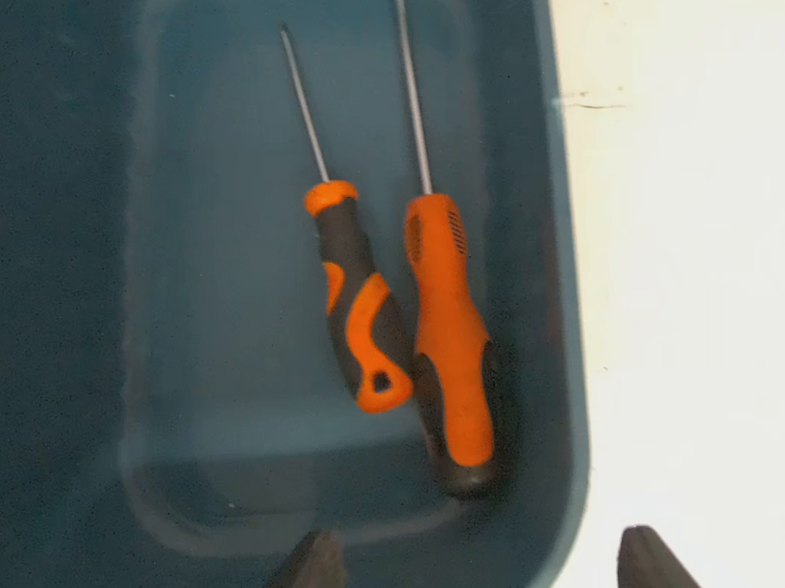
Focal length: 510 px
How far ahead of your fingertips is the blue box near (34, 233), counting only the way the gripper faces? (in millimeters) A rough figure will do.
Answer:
approx. 79 mm
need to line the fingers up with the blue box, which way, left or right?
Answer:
left
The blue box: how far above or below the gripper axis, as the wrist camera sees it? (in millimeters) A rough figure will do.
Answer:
20 mm up
